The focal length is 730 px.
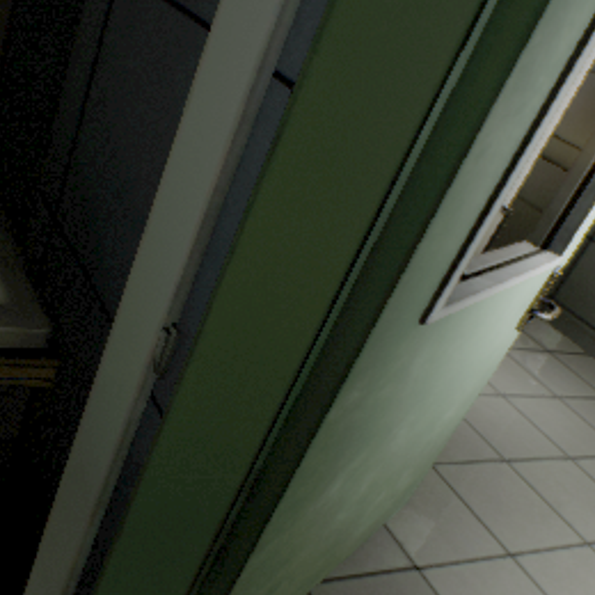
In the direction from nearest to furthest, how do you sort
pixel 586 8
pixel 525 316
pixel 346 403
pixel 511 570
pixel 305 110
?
pixel 305 110
pixel 586 8
pixel 346 403
pixel 525 316
pixel 511 570

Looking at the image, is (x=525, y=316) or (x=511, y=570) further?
(x=511, y=570)

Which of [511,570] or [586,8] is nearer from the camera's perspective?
[586,8]

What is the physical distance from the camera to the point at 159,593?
50.6 inches

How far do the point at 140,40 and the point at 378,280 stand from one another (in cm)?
56

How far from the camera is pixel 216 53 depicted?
977 millimetres

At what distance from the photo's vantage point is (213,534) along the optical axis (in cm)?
126

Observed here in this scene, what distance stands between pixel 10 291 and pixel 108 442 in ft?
0.94

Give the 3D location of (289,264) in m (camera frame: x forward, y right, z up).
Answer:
(1.01, -0.02, 0.04)

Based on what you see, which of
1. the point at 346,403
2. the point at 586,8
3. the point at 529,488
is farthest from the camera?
the point at 529,488

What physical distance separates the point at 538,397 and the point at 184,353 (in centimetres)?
369

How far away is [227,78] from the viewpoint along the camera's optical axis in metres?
0.95

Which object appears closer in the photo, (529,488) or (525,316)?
(525,316)

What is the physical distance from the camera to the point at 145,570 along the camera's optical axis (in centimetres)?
123

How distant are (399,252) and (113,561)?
68cm

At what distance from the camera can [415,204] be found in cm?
110

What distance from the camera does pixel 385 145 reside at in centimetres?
98

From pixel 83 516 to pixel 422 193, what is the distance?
2.49 ft

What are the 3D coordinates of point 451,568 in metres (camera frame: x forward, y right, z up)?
(2.60, 0.53, -0.97)

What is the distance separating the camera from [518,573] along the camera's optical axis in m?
2.75

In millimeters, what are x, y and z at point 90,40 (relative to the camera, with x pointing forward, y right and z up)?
(1407, -403, 486)

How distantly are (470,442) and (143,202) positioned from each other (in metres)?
2.70

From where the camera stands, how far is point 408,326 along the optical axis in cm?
132
